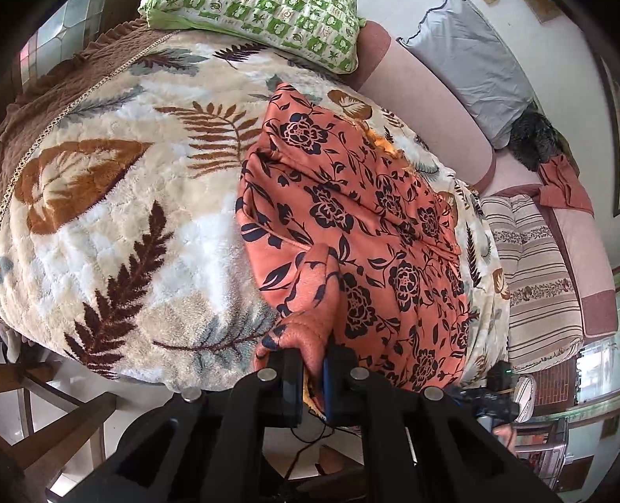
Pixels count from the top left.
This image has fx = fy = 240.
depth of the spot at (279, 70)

375 millimetres.

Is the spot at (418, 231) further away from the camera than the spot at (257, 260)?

Yes.

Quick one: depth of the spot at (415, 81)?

554 millimetres.

